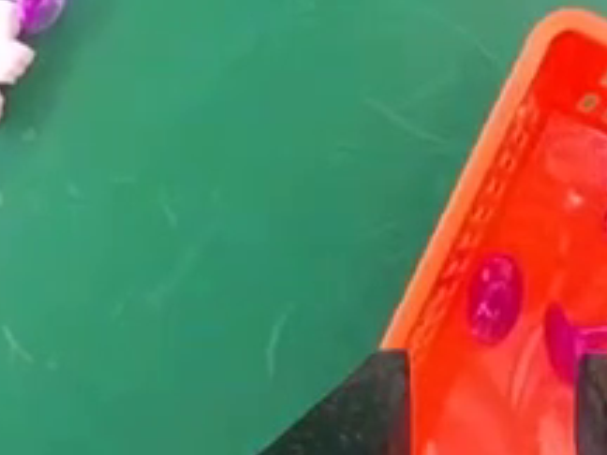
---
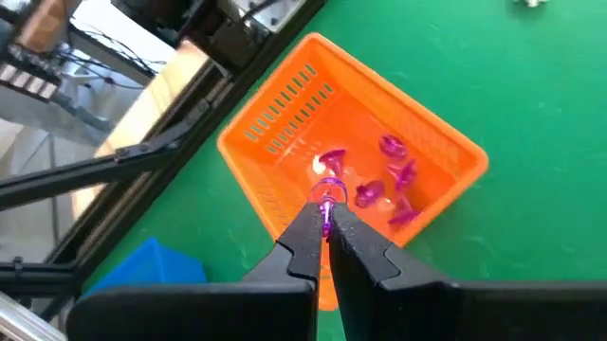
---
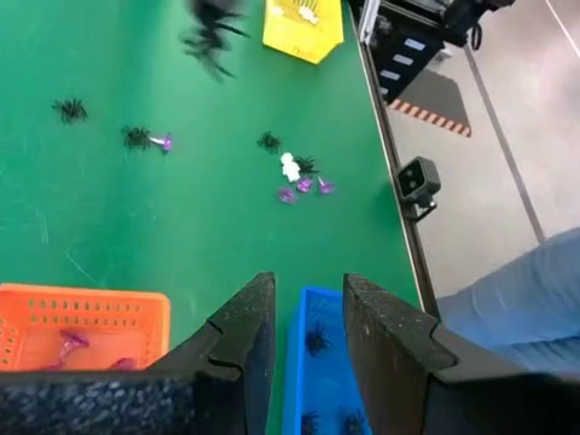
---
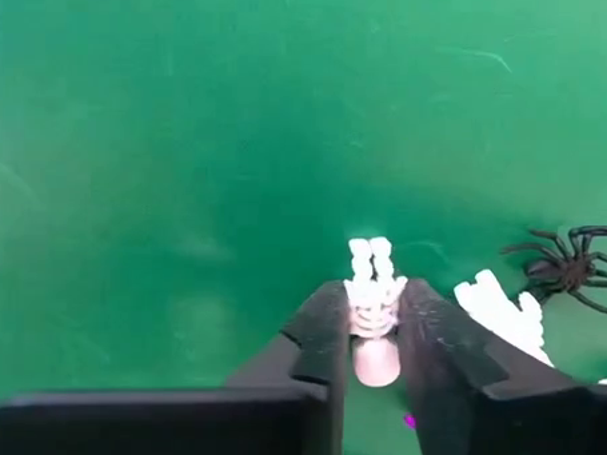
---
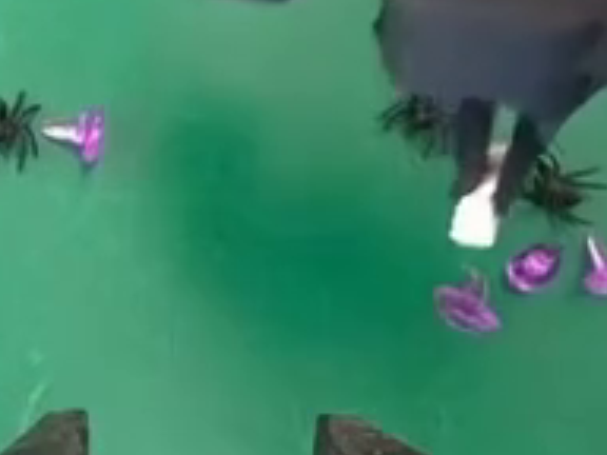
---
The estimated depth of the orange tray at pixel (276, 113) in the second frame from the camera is 246 millimeters.
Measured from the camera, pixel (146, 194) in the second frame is 351 millimeters away.
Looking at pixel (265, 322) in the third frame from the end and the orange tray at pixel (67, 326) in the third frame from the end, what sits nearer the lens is pixel (265, 322) in the third frame from the end.
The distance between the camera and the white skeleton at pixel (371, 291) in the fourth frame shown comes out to 101 millimeters.
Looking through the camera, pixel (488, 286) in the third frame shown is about 902 millimeters away.
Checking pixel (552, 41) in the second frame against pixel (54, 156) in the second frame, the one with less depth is pixel (552, 41) in the second frame.
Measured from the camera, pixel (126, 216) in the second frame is 357 millimeters away.
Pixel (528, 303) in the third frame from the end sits 805 millimeters from the camera.
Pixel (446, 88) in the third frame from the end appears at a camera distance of 2423 millimeters.
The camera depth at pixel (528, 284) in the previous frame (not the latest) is 106 millimeters.
